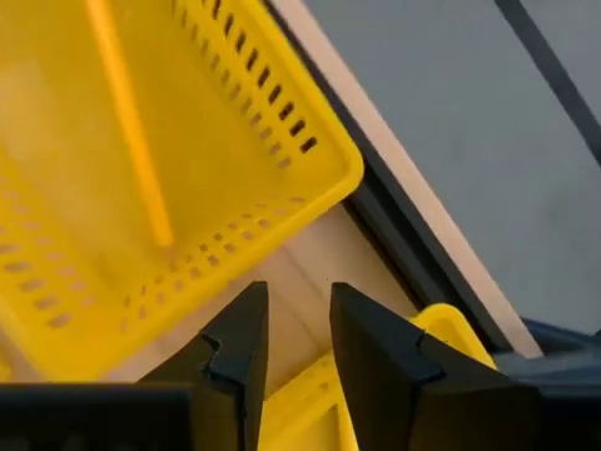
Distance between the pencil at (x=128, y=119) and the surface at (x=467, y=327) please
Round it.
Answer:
15 cm.
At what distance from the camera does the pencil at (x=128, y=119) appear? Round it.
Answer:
16 cm.
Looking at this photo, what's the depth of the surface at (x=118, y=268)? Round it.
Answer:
16 cm.
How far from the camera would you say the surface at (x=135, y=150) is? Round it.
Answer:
16 cm.
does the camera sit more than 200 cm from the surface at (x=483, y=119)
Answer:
No.
